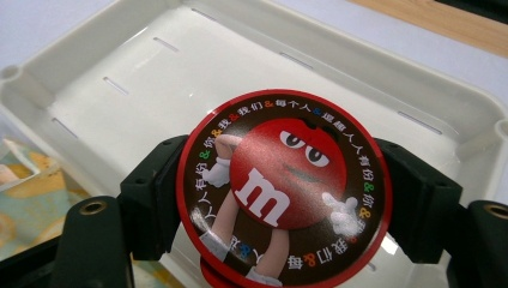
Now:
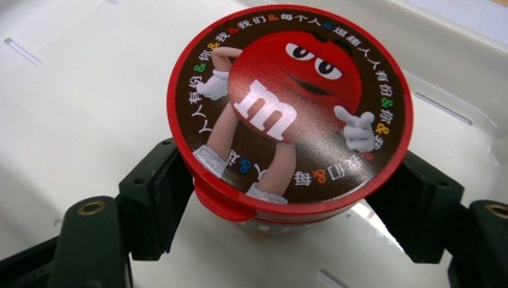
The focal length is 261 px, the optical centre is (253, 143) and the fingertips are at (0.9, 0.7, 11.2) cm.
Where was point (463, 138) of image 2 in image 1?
[434, 144]
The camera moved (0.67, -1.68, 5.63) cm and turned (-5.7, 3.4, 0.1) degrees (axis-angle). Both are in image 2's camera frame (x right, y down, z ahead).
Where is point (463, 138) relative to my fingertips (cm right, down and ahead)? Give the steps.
In image 1: (434, 144)
Lens distortion: small
With the camera's turn undone = (434, 144) rotated by (5.7, -3.4, -0.1) degrees = (413, 118)
Disparity in x = 413 - 463 = -50 px
Pixels from centre = 413 - 253 = 160 px
Depth = (focal length * move right - pixels from centre * move ahead) / disparity = (261 * 0.67 - 160 * 5.63) / (-50) = (174.87 - 900.8) / (-50) = -725.93 / (-50) = 14.5 cm
Right of the camera = (x - centre x) * depth / focal length = (463 - 253) * 14.5 / 261 = 11.7 cm
Down from the camera = (y - centre y) * depth / focal length = (138 - 143) * 14.5 / 261 = -0.3 cm
Offset = (right, down, depth) - fingertips = (11.7, -0.3, 14.5) - (0.9, 0.7, 11.2) = (10.8, -1.0, 3.3) cm
Is that point where the fingertips would close? no
